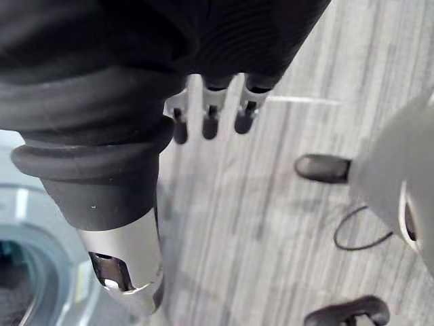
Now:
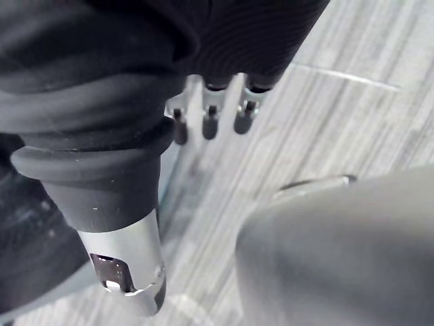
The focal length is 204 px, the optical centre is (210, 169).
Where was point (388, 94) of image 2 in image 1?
[331, 108]
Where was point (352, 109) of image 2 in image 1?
[302, 129]
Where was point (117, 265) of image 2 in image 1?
on the gripper
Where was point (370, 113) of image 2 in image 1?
[319, 129]
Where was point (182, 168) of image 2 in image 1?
hidden
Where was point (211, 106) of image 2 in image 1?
on the gripper
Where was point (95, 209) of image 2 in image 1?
on the gripper
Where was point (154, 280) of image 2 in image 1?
on the gripper
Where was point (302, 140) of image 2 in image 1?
[263, 166]
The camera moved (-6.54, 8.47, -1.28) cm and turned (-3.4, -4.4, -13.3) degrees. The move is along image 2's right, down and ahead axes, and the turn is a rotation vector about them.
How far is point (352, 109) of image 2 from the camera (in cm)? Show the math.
Same point in image 1: (302, 129)
Lens distortion: small
Without the rotation = (302, 129) rotated by (3.4, 4.4, 13.3) degrees = (331, 140)
Shift in y = 140 - 109 = 31 px
Pixels from centre = 140 - 169 = -29 px
Depth = (focal length × move down - pixels from centre × move ahead) / shift = (204 × 8.47 - (-29) × (-1.28)) / 31 = (1727.88 - 37.12) / 31 = 1690.76 / 31 = 54.5 cm
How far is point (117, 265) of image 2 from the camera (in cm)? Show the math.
Same point in image 1: it moves with the camera, so can't triangulate
Depth by eye ≈ 6.6 cm
